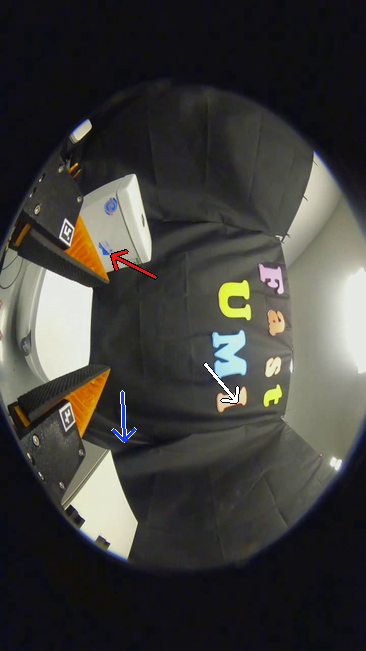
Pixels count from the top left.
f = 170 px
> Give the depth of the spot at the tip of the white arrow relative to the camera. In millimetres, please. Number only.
1142
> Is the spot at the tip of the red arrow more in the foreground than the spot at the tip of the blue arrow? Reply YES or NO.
YES
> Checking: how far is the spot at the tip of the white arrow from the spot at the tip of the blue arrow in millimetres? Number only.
988
